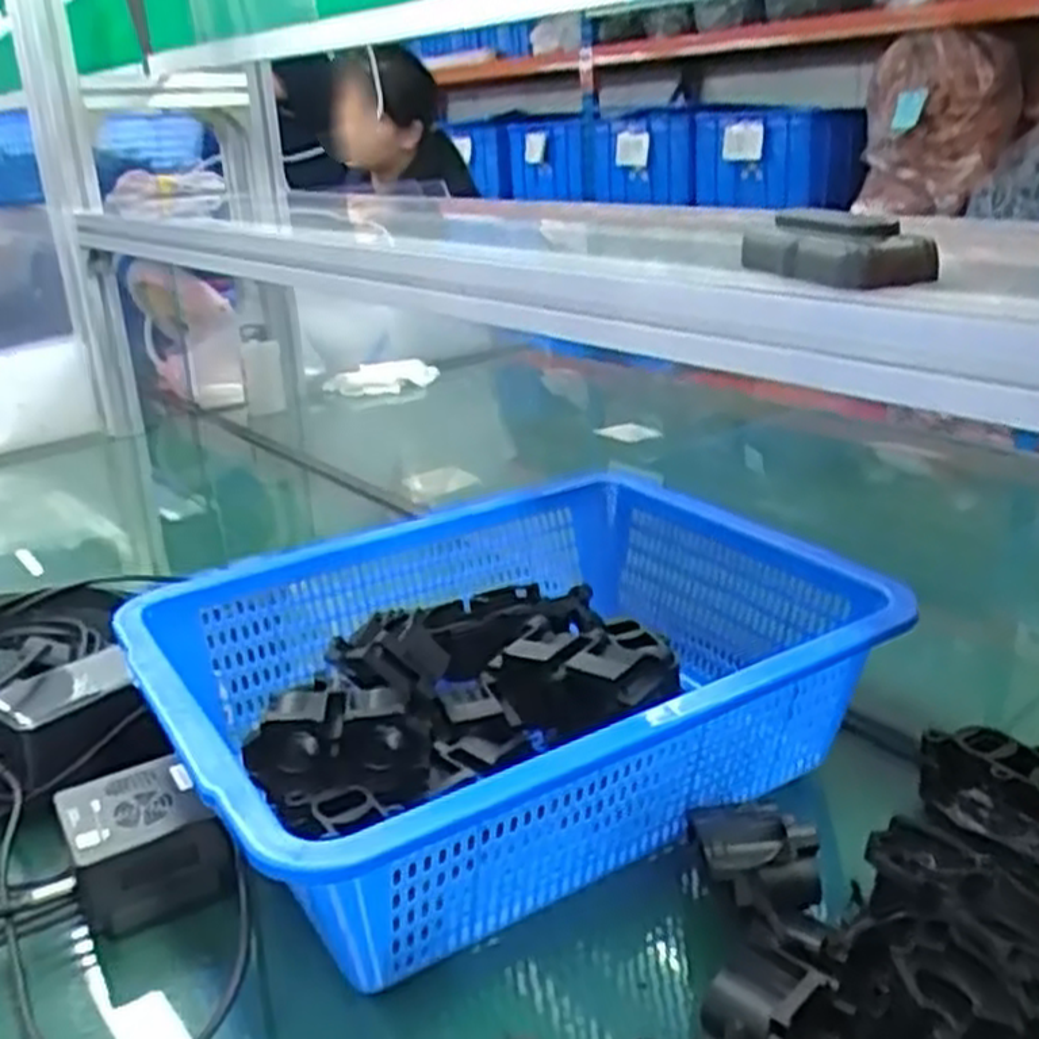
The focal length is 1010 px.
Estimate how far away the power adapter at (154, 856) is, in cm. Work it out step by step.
Opposite edges: (74, 873), (222, 824)
Real span ≈ 8.4 cm
Span in pixels = √((222 - 74)² + (873 - 824)²) = 156 px
Distance from the camera = focal length × real span / span in pixels = 1010 × 8.4 / 156 = 54.4 cm
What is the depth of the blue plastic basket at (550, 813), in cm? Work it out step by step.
Opposite edges: (251, 869), (849, 560)
Real span ≈ 40.4 cm
Span in pixels = √((849 - 251)² + (869 - 560)²) = 673 px
Distance from the camera = focal length × real span / span in pixels = 1010 × 40.4 / 673 = 60.6 cm
